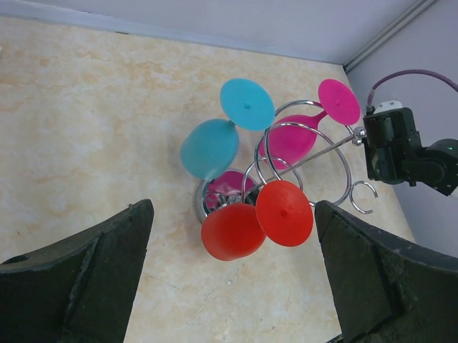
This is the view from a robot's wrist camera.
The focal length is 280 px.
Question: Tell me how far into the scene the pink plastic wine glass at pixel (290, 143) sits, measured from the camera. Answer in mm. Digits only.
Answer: 456

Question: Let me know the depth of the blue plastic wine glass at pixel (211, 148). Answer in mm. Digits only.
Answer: 397

